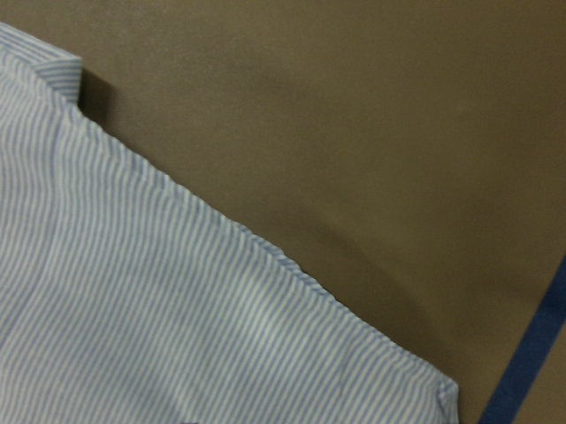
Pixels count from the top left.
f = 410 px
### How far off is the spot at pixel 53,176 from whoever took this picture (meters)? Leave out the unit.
0.155

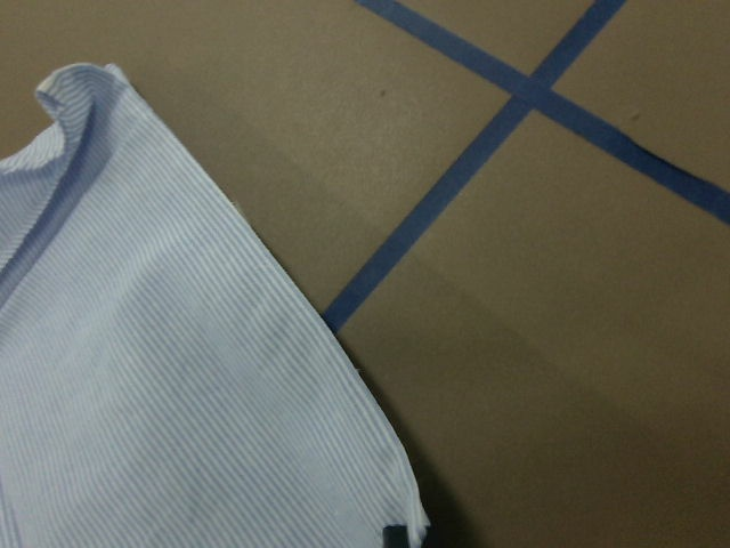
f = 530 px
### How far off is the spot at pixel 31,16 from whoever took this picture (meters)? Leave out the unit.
0.324

